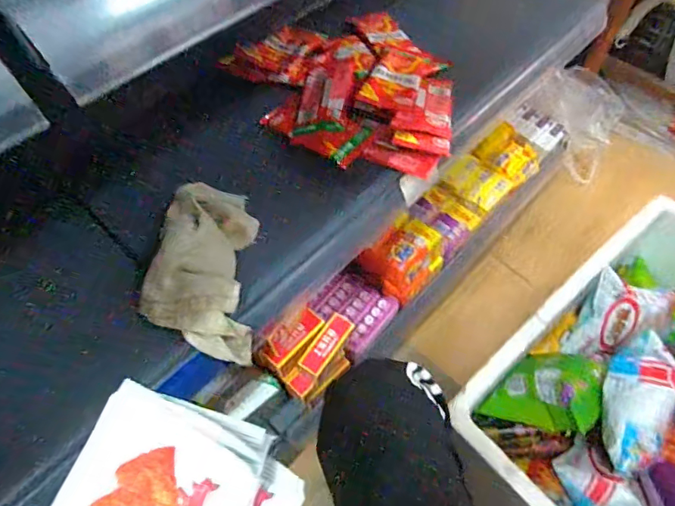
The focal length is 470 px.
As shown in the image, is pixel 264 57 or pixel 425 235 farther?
pixel 425 235

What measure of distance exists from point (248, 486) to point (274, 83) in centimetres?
62.0

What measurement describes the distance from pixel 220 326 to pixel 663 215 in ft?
2.626

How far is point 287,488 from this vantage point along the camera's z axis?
0.207 metres

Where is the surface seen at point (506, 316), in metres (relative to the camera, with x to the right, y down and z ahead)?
(0.430, 0.160, 1.165)

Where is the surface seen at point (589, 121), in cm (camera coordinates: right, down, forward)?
(65.3, -34.0, 117.0)

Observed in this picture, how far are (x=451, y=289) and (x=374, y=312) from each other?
28.3 cm

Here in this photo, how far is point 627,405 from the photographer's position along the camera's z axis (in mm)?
574

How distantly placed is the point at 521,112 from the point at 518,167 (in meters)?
0.183

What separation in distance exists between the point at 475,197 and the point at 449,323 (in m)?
0.395

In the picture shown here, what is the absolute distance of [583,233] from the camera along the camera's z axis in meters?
1.152

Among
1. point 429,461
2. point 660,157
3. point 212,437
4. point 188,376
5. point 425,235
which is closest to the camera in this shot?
point 212,437

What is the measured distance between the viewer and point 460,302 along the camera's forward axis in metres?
1.202

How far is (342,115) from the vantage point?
2.116 feet

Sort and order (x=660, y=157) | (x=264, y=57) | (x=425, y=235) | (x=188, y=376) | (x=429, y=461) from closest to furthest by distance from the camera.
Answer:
(x=188, y=376)
(x=429, y=461)
(x=264, y=57)
(x=425, y=235)
(x=660, y=157)

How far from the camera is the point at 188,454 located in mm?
196

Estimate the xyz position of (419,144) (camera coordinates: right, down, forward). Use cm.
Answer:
(10.7, -14.0, 59.7)

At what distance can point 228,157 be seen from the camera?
62.3 centimetres

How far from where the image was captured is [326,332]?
66.7 centimetres

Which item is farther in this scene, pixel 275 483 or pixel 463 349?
pixel 463 349

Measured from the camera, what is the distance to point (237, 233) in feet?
1.867

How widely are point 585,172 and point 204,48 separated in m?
0.979

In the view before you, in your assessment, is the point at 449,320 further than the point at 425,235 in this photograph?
Yes
